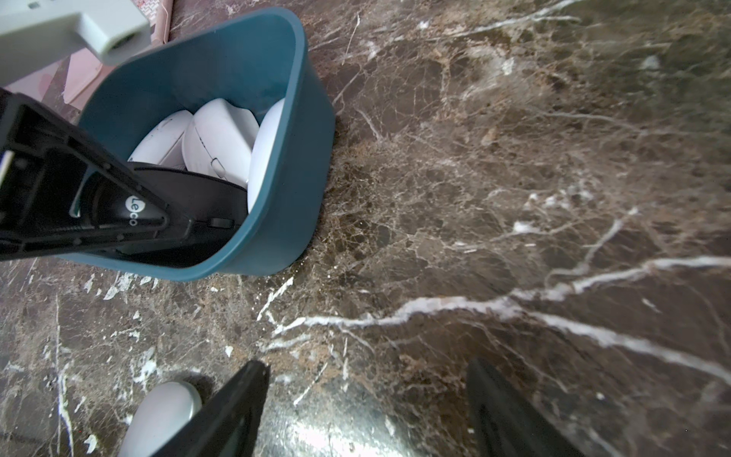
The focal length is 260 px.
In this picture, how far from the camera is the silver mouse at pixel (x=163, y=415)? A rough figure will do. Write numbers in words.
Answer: seventeen centimetres
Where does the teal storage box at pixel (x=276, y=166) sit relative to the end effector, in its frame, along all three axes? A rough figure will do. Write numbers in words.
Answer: left: four centimetres / up: six centimetres / forward: six centimetres
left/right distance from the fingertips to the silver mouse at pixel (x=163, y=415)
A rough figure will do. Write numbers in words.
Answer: left: thirteen centimetres
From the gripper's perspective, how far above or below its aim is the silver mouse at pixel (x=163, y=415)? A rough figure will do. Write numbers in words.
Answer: down: nine centimetres
